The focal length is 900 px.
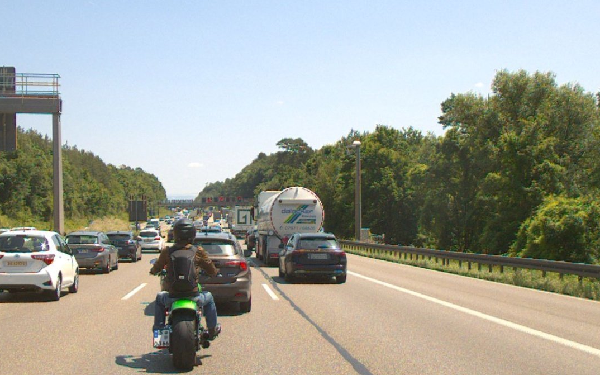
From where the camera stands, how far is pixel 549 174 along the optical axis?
59.5m

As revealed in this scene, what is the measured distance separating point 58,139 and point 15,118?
110 inches

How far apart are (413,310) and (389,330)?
393 centimetres

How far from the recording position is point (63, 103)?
44204 millimetres

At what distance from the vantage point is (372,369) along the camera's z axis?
10268mm

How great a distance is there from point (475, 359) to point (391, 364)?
1.11 m

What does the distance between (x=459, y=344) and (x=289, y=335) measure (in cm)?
256

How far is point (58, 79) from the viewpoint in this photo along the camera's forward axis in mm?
44216

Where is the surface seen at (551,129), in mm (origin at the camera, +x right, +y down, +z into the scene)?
(17231, -3773, 63477)

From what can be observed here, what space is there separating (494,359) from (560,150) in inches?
2216

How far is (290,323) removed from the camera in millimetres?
15339

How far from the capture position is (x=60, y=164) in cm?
4340

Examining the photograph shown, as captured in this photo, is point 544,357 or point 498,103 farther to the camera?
point 498,103

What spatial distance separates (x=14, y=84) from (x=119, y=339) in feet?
109

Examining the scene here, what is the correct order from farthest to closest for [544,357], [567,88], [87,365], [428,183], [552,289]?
[428,183]
[567,88]
[552,289]
[544,357]
[87,365]

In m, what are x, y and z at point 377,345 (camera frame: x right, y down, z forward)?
(1.07, 2.09, 12.52)

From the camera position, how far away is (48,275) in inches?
741

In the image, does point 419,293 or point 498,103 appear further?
point 498,103

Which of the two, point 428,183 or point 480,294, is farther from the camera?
point 428,183

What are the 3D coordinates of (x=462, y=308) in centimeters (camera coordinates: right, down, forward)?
(335, 238, 1880)

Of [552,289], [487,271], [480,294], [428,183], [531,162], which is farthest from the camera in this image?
[428,183]

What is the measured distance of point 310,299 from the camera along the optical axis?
20584mm

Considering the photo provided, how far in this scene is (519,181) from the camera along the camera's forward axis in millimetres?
58918
